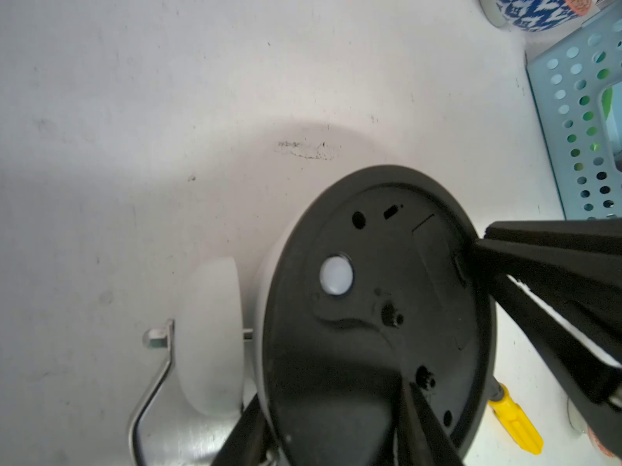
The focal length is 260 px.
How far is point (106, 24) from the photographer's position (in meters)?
0.10

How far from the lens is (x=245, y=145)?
129 mm

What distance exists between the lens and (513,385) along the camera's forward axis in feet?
0.76

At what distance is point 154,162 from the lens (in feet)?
0.35

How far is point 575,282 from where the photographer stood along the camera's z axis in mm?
93

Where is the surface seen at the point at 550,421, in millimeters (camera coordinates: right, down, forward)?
(230, 171, 258)

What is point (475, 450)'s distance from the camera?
199 millimetres

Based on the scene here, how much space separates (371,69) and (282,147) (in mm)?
92

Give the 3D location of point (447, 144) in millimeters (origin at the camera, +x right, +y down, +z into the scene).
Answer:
(109, -66, 217)

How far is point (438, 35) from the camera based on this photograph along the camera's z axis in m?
0.23

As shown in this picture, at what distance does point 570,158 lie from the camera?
286mm

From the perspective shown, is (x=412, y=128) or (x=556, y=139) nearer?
(x=412, y=128)

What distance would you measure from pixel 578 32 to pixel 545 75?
35 mm

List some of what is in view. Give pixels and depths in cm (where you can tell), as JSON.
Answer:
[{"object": "wire handle", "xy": [155, 386]}, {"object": "alarm", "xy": [361, 322], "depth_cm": 9.2}]

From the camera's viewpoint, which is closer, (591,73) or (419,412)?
(419,412)

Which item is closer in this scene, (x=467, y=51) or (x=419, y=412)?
(x=419, y=412)

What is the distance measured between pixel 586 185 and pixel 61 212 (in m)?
0.42

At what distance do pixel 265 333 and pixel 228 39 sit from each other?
0.438 ft
